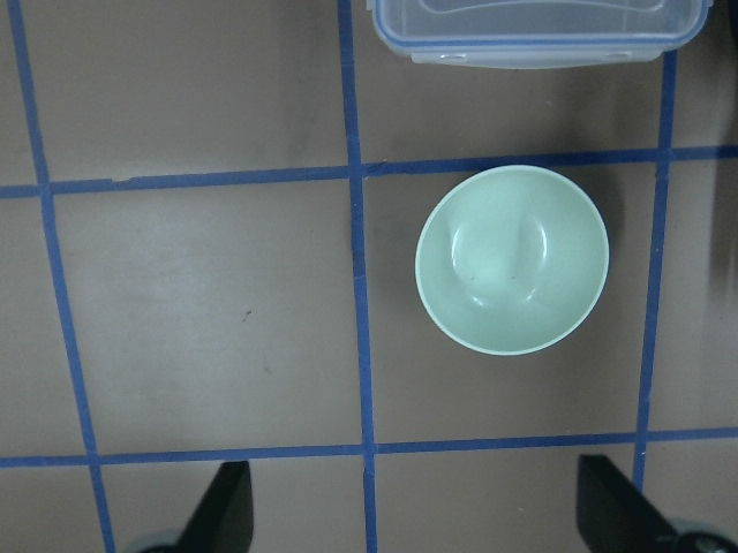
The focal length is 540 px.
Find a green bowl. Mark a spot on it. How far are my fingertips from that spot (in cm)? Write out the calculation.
Where the fingertips would meet: pixel (410, 469), depth ≈ 16.0 cm
Green bowl: pixel (513, 252), depth ≈ 42.1 cm
Ahead = object depth - fingertip depth = 42.1 - 16.0 = 26.1 cm
Right of the fingertips ≈ 10.0 cm
Down from the fingertips ≈ -7.6 cm
Straight-line distance = sqrt(ahead^2 + right^2 + down^2) = sqrt(26.1^2 + 10.0^2 + (-7.6)^2) = 29.0 cm
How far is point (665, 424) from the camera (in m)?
0.460
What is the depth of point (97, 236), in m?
0.428
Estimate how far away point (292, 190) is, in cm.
41.7
